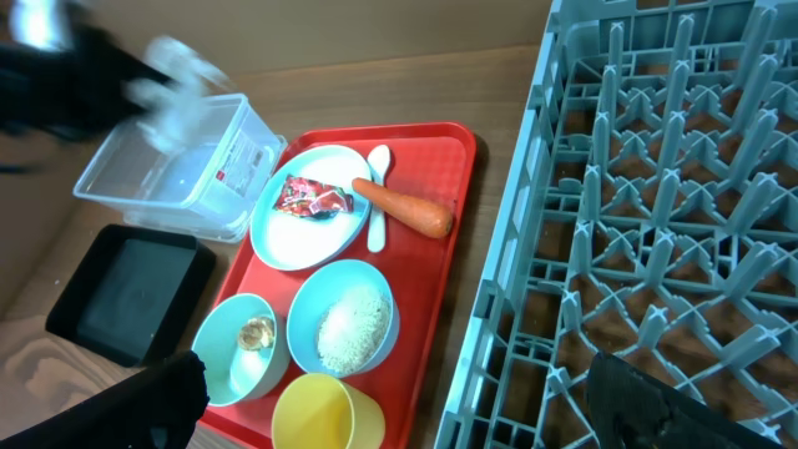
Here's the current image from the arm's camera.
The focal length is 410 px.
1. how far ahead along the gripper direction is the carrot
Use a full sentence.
The approach depth from the fingertips to the carrot is about 0.317 meters.
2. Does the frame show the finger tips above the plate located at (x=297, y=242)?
No.
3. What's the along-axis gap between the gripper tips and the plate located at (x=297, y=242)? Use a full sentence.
Looking down the gripper's axis, the fingertips are behind the plate located at (x=297, y=242) by 0.394 meters.
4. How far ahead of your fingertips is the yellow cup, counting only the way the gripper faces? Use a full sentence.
Along the tool axis, the yellow cup sits beyond the tool tip by 0.181 meters.
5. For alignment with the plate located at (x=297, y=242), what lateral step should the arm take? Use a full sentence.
Measured sideways from the fingers, the position of the plate located at (x=297, y=242) is 0.129 meters left.
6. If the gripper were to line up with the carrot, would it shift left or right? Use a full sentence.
To line up with the carrot, the gripper must shift right.
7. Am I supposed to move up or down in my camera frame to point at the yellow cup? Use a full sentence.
The gripper, to aim squarely at the yellow cup, must move in the image down.
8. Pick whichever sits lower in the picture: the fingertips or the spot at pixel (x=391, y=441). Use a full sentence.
The spot at pixel (x=391, y=441) is lower in the picture.
